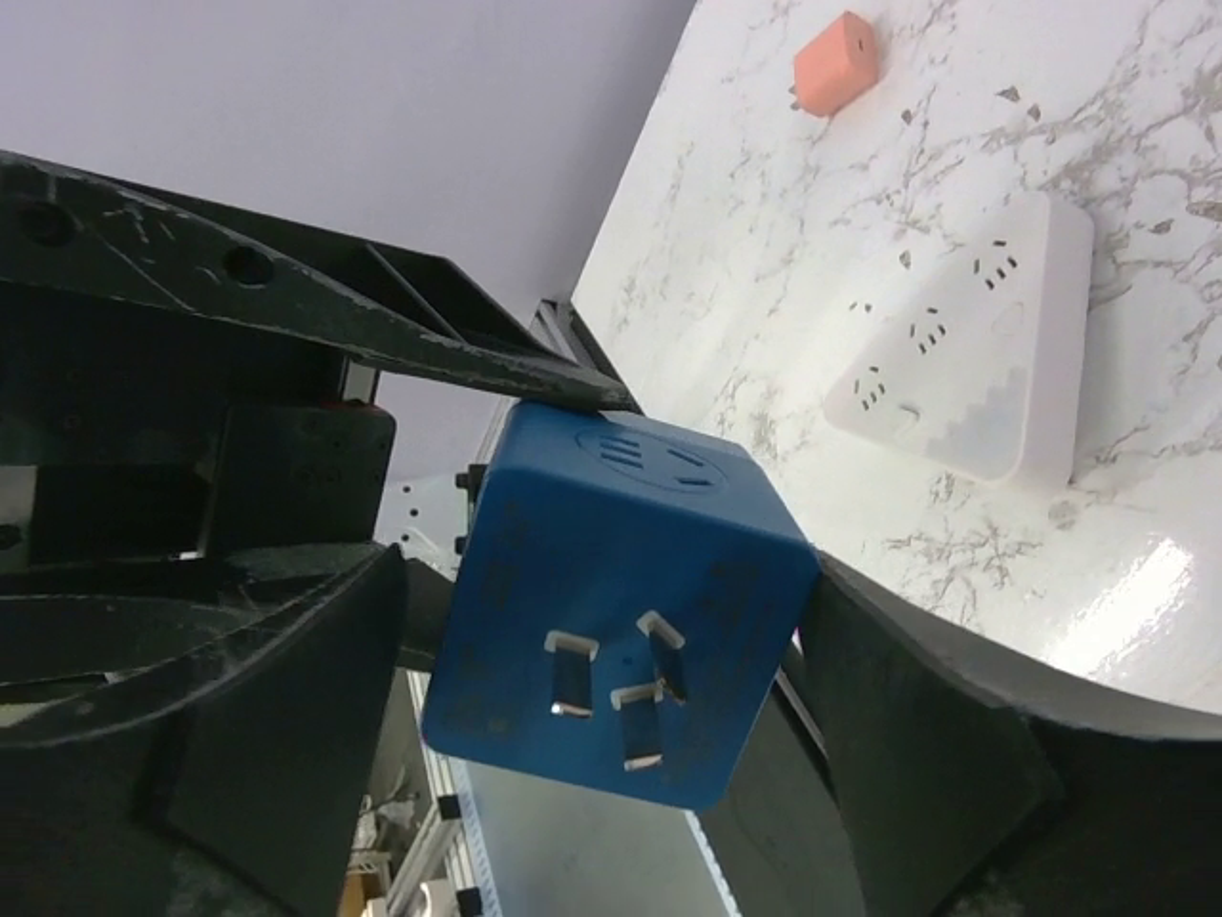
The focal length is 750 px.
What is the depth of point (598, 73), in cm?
68.9
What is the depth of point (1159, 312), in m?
0.306
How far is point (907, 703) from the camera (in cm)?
9.1
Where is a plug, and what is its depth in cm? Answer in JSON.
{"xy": [837, 65], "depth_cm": 44.1}
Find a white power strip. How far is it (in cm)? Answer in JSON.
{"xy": [965, 383], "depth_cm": 33.3}
